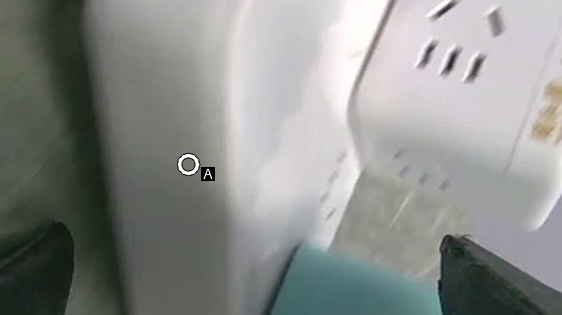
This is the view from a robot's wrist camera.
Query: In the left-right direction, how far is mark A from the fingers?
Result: Estimate: 1.2 cm to the left.
